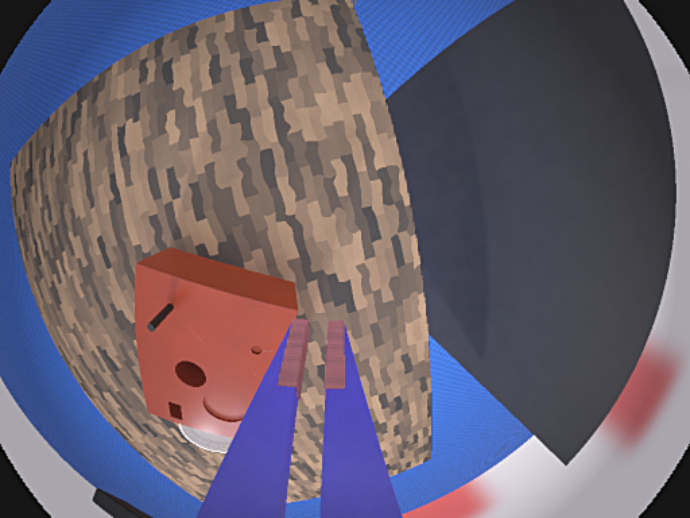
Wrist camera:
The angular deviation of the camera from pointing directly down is 19°.
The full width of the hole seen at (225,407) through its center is 5cm.
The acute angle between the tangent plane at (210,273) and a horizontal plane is 90°.
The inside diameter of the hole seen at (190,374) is 3cm.
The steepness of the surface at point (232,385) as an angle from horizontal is 2°.
